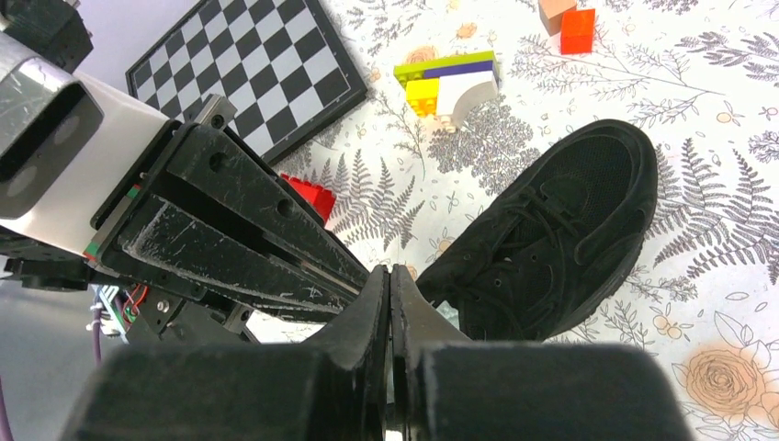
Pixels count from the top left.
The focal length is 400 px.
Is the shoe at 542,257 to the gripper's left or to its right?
Right
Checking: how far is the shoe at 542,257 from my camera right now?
24.9cm
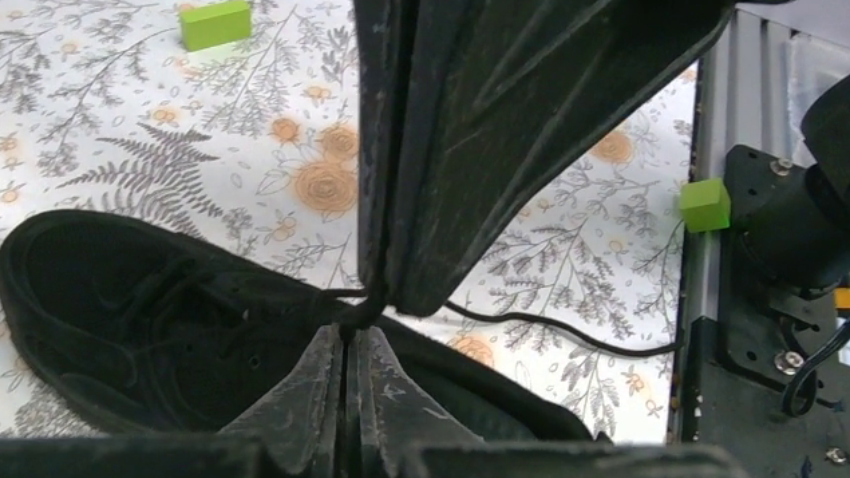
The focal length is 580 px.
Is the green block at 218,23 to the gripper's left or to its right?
Left
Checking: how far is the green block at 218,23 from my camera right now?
41.8cm
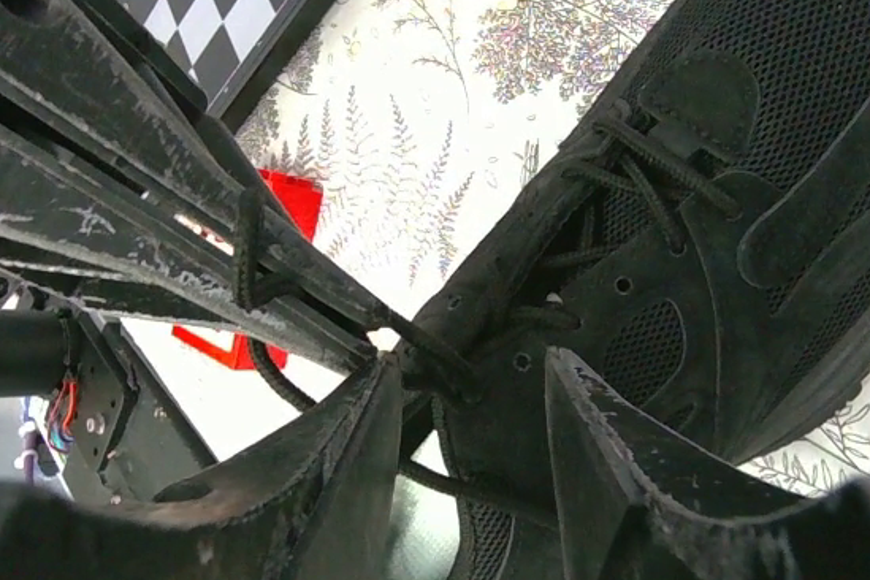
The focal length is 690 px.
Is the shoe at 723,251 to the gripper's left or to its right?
Right
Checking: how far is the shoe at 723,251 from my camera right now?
16.2cm
